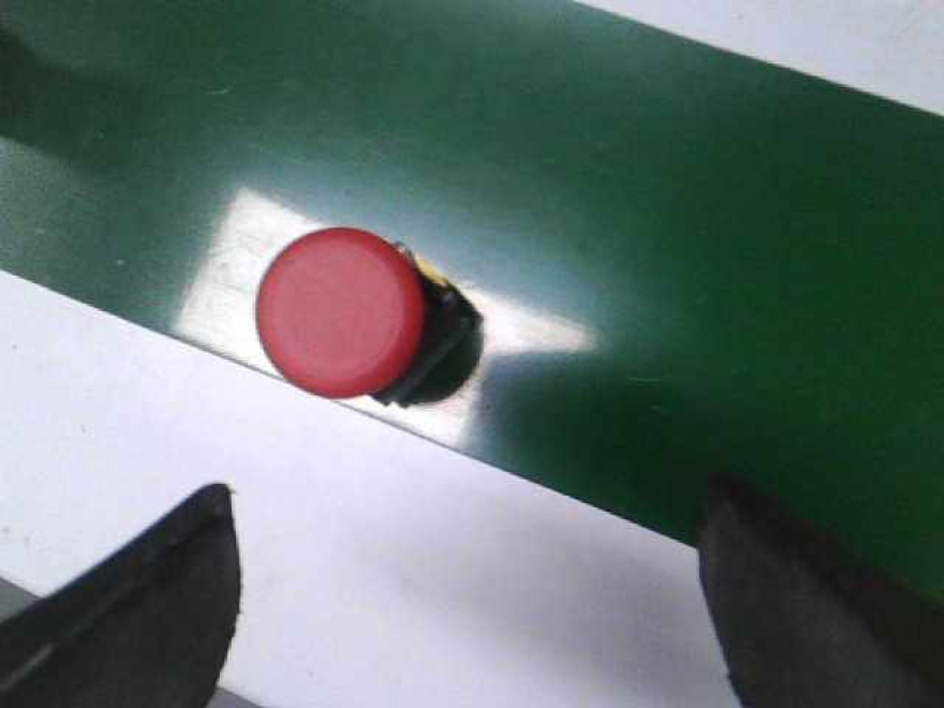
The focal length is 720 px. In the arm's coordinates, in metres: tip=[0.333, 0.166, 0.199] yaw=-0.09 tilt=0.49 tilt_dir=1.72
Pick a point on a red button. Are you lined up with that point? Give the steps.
Red button: pixel (339, 306)
Where the gripper would land: (528, 479)
Error right in the picture ≈ -0.030 m
Error up in the picture ≈ 0.041 m
Picture right, in the arm's axes = (cos(yaw), sin(yaw)) = (cos(-0.09), sin(-0.09)) = (0.996, -0.090)
Picture up, in the arm's axes = (-sin(yaw), cos(yaw)) = (0.090, 0.996)
Move = error right · picture right + error up · picture up = -0.030 · (0.996, -0.090) + 0.041 · (0.090, 0.996) = (-0.026, 0.044) m
Target = tip + move = (0.333, 0.166) + (-0.026, 0.044) = (0.307, 0.210) m
Distance to move = √((-0.026)² + 0.044²) = 0.051 m
Lined up (within 0.02 m)? 0.051 ≥ 0.02, so no
